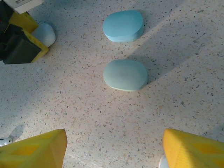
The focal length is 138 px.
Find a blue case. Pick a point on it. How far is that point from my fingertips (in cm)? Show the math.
Where the fingertips would meet: pixel (114, 136), depth ~ 9.3 cm
Blue case: pixel (123, 25), depth ~ 19.1 cm
Forward = object depth - fingertip depth = 19.1 - 9.3 = 9.8 cm
Right of the fingertips ~ 1.4 cm
Down from the fingertips ~ -11.8 cm
Straight-line distance = sqrt(forward**2 + right**2 + down**2) = sqrt(9.8**2 + 1.4**2 + (-11.8)**2) = 15.4 cm
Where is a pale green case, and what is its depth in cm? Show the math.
Location: (125, 74)
Edge pixels: (103, 75), (148, 75)
Size in the image = 148 - 103 = 45 px
Real size ~ 5.9 cm
Distance = focal length * real size / size in the image = 138 * 5.9 / 45 = 18.1 cm
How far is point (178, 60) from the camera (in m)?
0.184
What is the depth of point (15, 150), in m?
0.067
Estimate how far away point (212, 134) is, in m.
0.158
